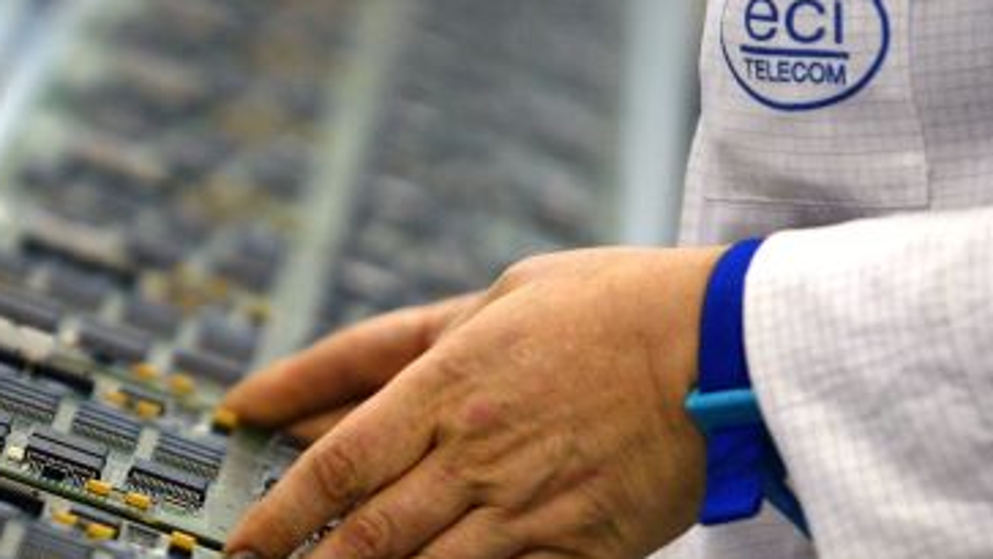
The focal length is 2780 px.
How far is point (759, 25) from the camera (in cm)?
71.8
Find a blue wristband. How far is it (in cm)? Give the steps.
Position in the image: (729, 399)
Endpoints: (724, 252), (735, 519)
Apparent size = sqrt((735 - 724)**2 + (519 - 252)**2) = 267 px
Physical size ~ 6.5 cm
Depth = focal length * physical size / apparent size = 2780 * 6.5 / 267 = 67.7 cm
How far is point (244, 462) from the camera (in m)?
0.749
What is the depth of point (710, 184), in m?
0.738
